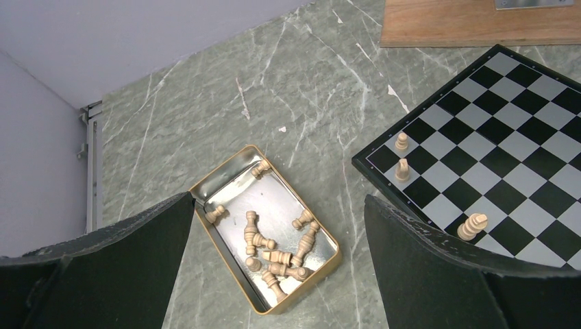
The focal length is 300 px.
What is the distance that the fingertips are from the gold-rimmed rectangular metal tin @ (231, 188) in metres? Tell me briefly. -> I estimate 0.300 m.
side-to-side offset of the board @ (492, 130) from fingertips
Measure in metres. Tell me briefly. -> Approximately 0.263 m right.
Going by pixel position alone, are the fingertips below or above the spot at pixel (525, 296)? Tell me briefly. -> In the photo, the fingertips are above the spot at pixel (525, 296).
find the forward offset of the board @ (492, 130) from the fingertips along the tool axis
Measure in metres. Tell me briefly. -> 0.193 m forward.
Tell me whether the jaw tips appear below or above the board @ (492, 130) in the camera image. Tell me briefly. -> In the camera image, the jaw tips are below the board @ (492, 130).
